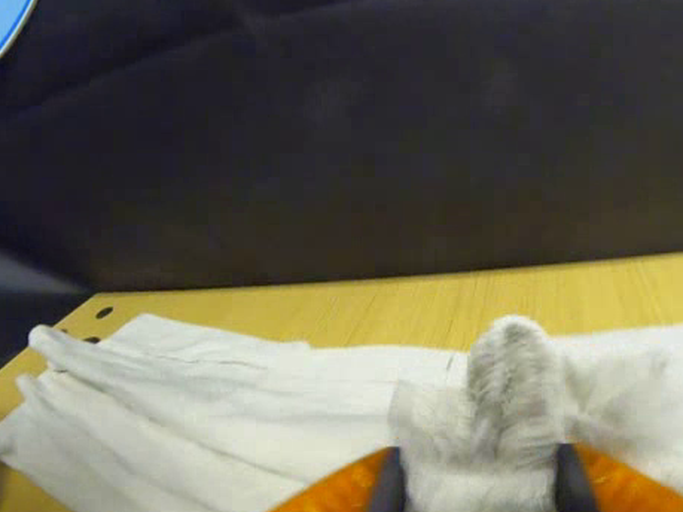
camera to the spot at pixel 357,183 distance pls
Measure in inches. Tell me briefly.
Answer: The camera sees the spot at pixel 357,183 at a depth of 14 inches.
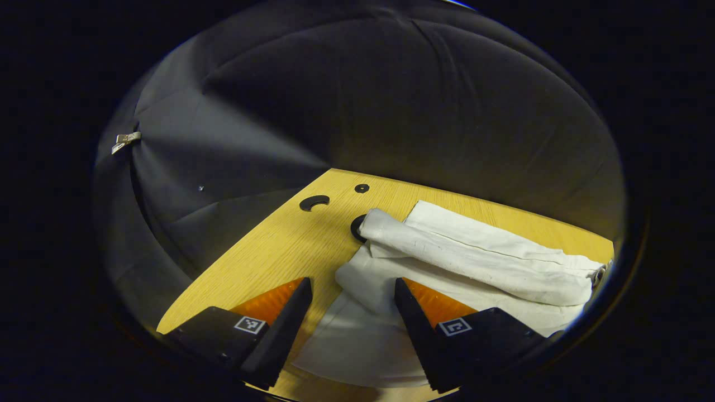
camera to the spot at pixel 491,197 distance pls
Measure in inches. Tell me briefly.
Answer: The camera sees the spot at pixel 491,197 at a depth of 9 inches.
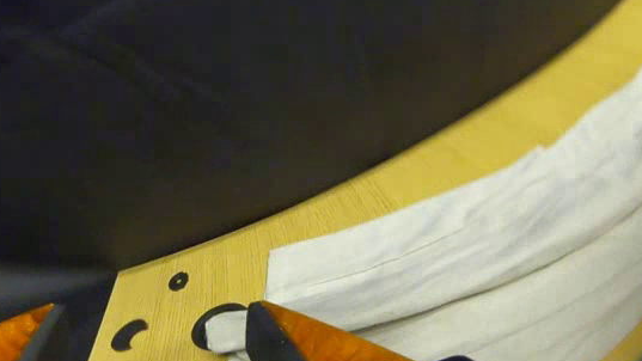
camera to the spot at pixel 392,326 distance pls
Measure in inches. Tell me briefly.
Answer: The camera sees the spot at pixel 392,326 at a depth of 10 inches.
